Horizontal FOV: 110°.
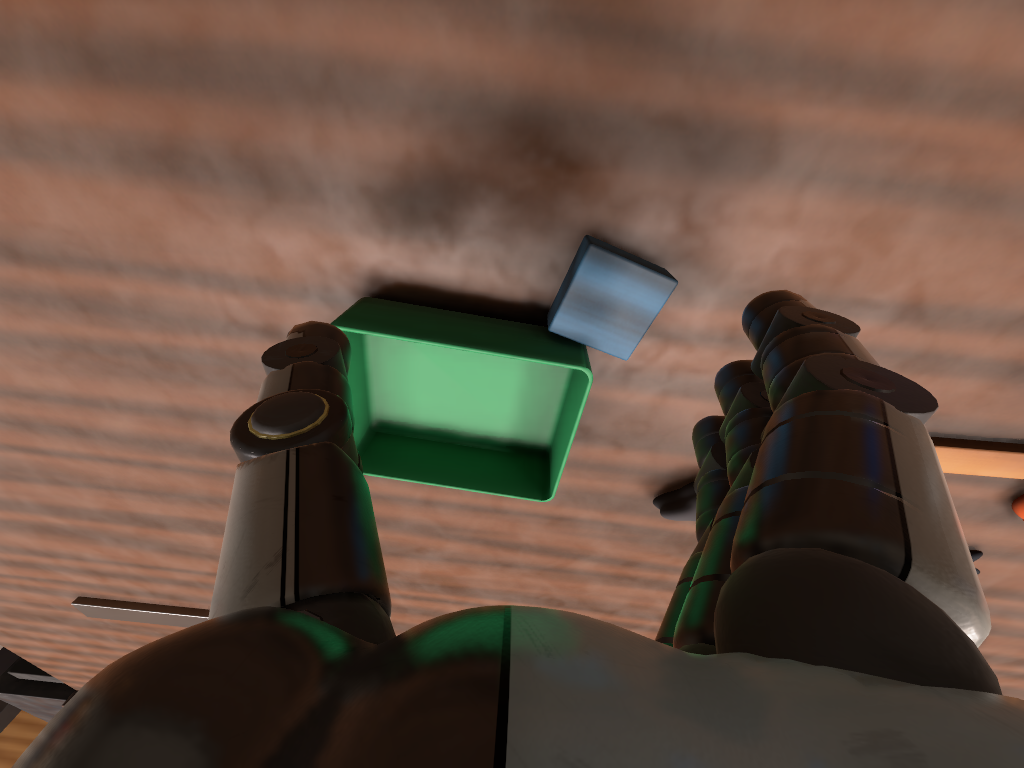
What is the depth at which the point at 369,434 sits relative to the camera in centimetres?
31.8

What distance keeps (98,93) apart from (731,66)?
348mm

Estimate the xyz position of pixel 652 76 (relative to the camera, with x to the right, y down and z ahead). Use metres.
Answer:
(0.073, -0.159, 0.186)

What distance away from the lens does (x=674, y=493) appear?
34.1cm

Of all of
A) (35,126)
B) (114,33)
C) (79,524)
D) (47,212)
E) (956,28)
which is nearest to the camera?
(956,28)

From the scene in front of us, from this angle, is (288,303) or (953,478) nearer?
(288,303)

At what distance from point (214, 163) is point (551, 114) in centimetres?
20.6

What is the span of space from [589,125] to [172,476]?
20.29 inches

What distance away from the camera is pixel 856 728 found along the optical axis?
2.8 cm

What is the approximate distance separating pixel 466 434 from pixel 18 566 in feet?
2.453

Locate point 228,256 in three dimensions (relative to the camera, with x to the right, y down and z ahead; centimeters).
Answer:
(-19.9, -9.0, 25.2)

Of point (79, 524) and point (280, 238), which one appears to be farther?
point (79, 524)

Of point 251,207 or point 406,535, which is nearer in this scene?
point 251,207

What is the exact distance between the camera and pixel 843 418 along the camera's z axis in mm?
65

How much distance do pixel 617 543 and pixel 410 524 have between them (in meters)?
0.235

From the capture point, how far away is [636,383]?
28.7 centimetres

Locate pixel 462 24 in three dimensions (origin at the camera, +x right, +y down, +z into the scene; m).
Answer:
(-0.025, -0.180, 0.180)

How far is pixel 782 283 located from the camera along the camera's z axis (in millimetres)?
238

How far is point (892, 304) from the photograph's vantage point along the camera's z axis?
0.241 meters

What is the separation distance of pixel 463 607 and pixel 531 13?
0.603 meters

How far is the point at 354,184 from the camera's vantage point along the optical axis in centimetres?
22.2

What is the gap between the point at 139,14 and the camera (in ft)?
0.609

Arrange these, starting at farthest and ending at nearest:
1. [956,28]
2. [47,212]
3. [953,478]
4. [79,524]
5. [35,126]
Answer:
[79,524]
[953,478]
[47,212]
[35,126]
[956,28]
